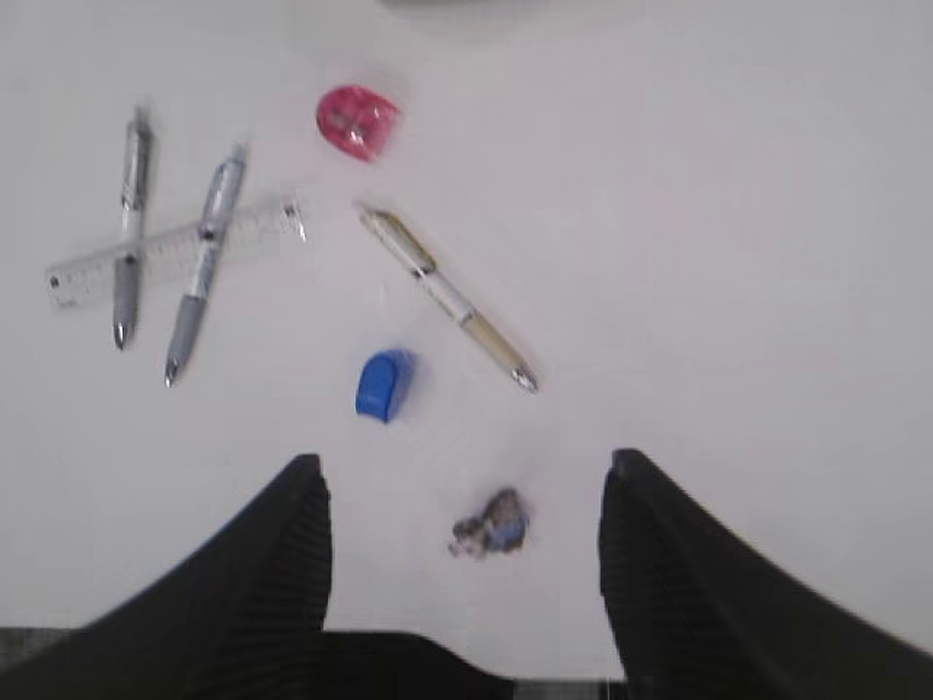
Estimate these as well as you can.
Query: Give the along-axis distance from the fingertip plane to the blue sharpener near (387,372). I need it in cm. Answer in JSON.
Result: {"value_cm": 22}
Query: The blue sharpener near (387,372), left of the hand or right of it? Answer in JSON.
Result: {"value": "left"}
